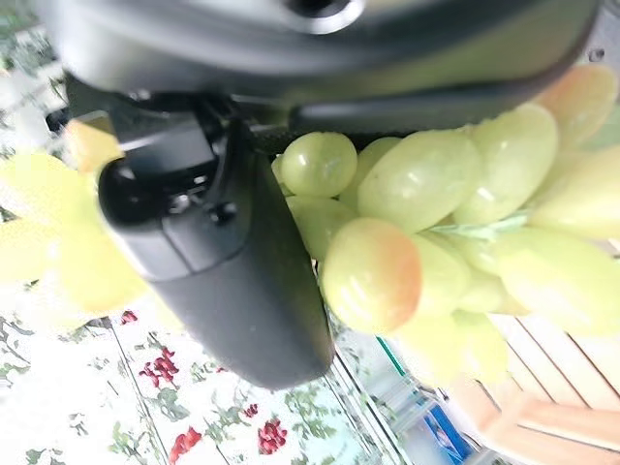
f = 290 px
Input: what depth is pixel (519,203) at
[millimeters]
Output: 82 mm
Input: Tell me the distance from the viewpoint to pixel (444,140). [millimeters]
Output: 73 mm
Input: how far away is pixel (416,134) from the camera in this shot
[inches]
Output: 3.0 in
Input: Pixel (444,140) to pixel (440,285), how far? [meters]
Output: 0.043 m
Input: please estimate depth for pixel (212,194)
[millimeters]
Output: 53 mm
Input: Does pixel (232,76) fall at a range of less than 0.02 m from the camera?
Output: no
